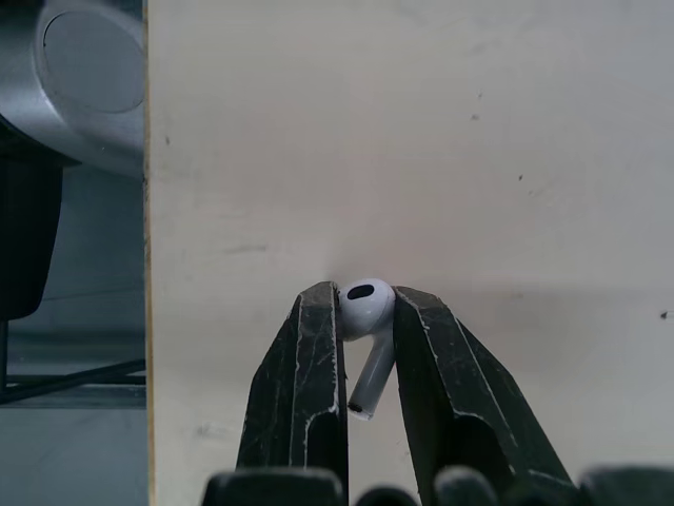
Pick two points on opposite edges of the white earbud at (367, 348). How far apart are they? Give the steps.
Physical size ≈ 3.2 cm
Edge pixels: (367, 279), (367, 420)
Size in the image = 420 - 279 = 141 px
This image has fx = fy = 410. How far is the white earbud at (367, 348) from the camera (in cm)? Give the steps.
Depth = focal length × physical size / size in the image = 410 × 3.2 / 141 = 9.3 cm
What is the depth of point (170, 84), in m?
0.102
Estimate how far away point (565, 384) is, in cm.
9.3
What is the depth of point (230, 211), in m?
0.102
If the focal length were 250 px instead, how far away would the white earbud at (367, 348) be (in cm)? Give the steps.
Depth = focal length × physical size / size in the image = 250 × 3.2 / 141 = 5.7 cm
